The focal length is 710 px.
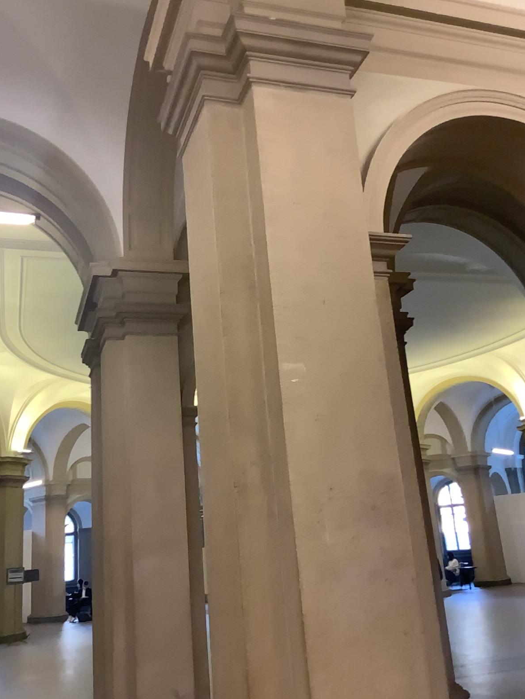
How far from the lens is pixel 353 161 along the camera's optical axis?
3569mm

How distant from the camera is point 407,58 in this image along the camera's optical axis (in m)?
4.11

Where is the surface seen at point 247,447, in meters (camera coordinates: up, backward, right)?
(-0.43, -3.11, -0.07)

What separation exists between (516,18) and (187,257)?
8.15 ft

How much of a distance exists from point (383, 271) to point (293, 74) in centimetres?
108

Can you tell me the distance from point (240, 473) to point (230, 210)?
1288mm

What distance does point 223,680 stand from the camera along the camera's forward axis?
289 cm

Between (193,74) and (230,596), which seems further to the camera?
(193,74)

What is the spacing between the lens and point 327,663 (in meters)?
2.79

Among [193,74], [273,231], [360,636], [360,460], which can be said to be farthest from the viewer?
[193,74]

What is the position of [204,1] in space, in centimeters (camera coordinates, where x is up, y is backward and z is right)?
(182, -365, -31)

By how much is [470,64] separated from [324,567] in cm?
308

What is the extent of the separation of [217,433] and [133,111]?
230 centimetres

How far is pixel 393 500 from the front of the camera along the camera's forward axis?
309 centimetres

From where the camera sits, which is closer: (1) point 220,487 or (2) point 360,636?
(2) point 360,636

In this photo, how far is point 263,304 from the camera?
324 cm

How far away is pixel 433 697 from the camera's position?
287 centimetres

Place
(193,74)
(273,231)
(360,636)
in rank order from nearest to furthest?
(360,636) < (273,231) < (193,74)

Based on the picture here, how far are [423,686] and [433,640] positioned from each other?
182 millimetres

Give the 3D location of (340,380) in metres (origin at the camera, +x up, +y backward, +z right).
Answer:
(-0.14, -3.12, 0.34)

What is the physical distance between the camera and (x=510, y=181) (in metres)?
4.69

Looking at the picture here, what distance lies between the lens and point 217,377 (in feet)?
11.2
